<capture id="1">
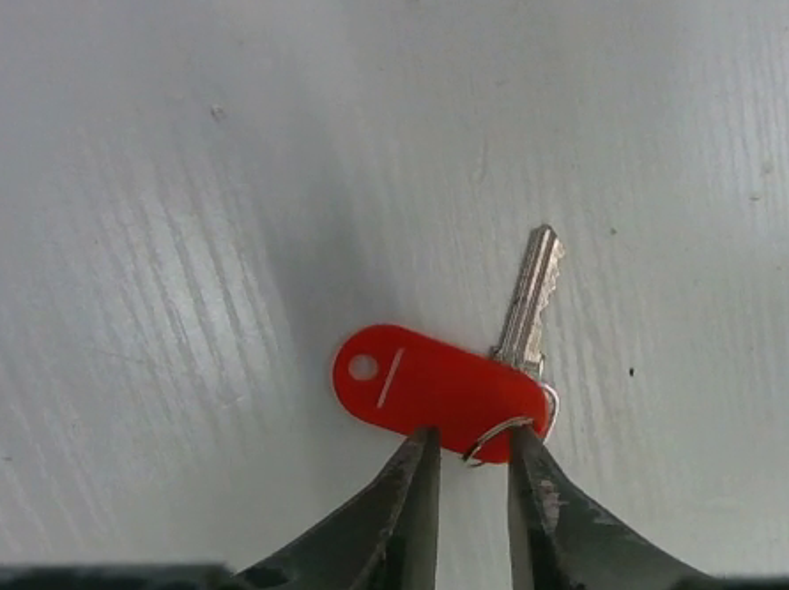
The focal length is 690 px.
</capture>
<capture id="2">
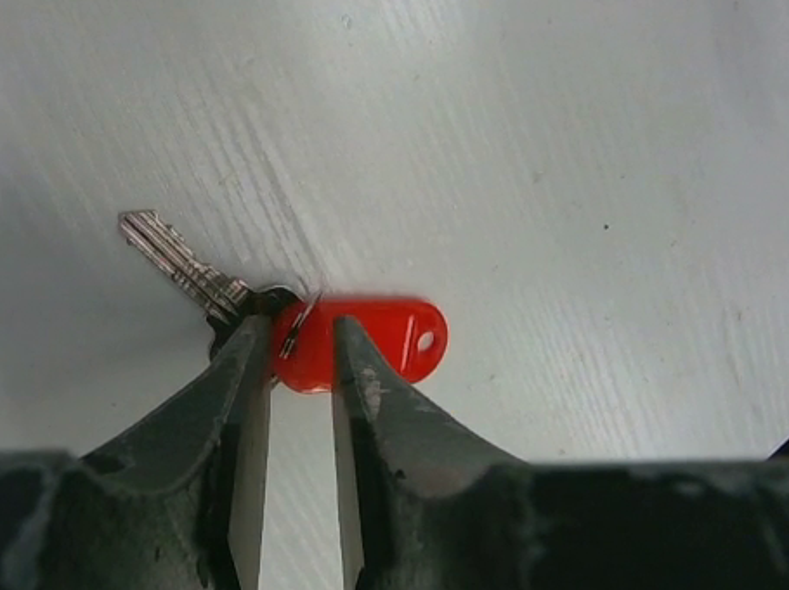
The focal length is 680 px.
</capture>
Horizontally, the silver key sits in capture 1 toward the right.
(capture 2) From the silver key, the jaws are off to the right as seen in the photo.
